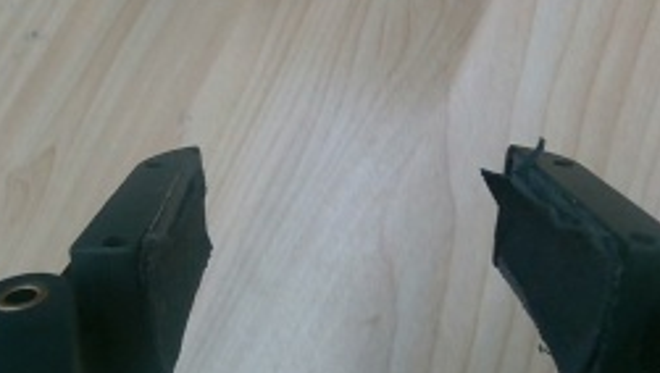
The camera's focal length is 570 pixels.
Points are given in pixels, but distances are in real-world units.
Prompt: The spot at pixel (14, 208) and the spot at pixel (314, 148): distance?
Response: 14.4 cm

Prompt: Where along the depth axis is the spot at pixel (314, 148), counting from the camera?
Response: 21.0 cm

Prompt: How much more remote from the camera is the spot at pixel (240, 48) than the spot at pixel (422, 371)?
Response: 6.5 cm

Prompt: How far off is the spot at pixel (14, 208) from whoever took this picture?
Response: 25.0 cm

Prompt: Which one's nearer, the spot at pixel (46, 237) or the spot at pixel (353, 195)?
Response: the spot at pixel (353, 195)

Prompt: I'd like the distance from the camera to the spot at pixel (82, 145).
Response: 24.9 cm

